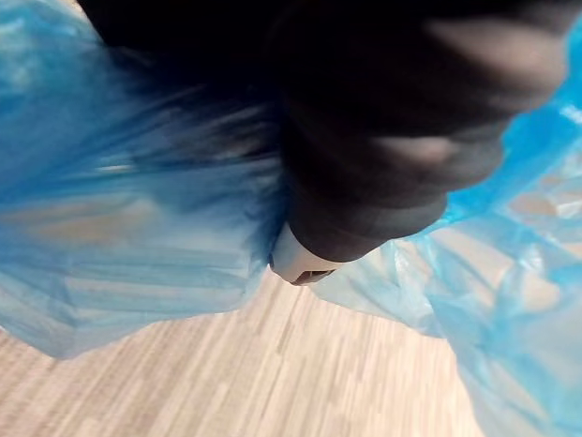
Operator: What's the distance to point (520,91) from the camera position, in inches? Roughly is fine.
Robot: 2 in
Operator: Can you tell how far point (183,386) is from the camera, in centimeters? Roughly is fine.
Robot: 66 cm
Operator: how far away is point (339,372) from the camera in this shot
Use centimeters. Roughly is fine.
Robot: 113 cm
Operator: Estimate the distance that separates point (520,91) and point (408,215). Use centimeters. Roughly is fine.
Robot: 4 cm
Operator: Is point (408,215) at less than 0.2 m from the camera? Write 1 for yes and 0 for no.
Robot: 1
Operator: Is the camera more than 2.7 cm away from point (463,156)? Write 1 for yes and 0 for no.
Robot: 1
